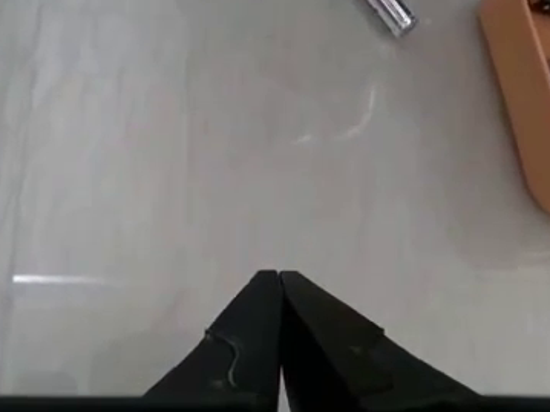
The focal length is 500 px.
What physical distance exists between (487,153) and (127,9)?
0.187 meters

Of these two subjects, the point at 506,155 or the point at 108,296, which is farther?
the point at 506,155

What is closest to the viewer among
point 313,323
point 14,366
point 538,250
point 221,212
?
point 313,323

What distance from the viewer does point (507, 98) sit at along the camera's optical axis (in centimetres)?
25.3

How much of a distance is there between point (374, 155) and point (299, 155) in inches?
1.43

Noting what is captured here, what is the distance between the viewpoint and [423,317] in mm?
218

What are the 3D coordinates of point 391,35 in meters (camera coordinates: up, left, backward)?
(0.087, -0.059, -0.263)

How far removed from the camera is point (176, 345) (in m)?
0.189

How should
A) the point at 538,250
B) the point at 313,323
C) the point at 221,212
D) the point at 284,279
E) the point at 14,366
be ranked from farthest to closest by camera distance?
1. the point at 538,250
2. the point at 221,212
3. the point at 14,366
4. the point at 284,279
5. the point at 313,323

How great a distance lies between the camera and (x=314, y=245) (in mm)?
216

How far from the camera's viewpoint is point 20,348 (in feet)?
0.571

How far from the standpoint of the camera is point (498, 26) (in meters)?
0.255

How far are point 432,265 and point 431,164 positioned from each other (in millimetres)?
49

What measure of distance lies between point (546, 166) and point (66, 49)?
0.723 ft

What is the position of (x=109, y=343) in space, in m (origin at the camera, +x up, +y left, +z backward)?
(-0.052, 0.063, -0.183)

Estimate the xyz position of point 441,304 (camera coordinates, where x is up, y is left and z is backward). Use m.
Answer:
(-0.042, -0.071, -0.222)

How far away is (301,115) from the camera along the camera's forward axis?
0.769 feet

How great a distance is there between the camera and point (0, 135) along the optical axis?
196 mm

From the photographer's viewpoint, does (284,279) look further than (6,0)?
No

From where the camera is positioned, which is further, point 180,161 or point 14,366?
point 180,161

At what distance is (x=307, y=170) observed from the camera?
0.742ft

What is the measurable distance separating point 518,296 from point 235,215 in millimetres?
132
